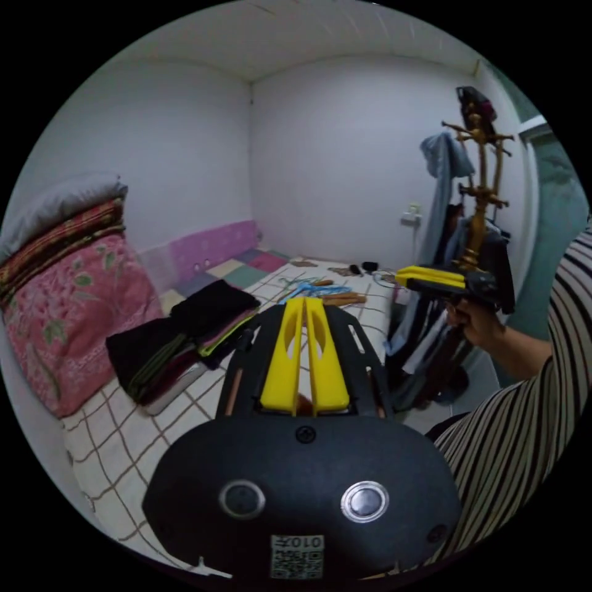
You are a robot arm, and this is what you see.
camera to pixel 254,290 distance pls
[1] 1.5 m
[2] 0.9 m

1

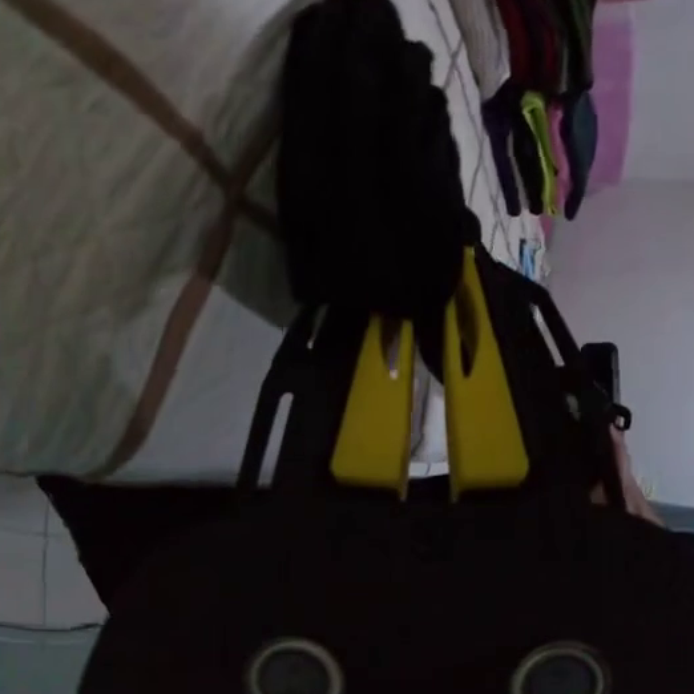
camera to pixel 124,427 distance pls
[1] 0.6 m
[2] 0.2 m
[3] 0.4 m
[4] 0.3 m

2

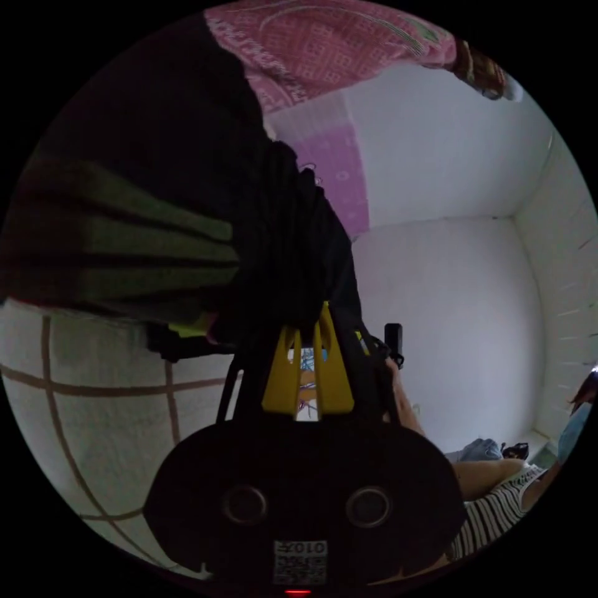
camera to pixel 443,201 distance pls
[1] 0.6 m
[2] 1.2 m
[3] 2.5 m

2

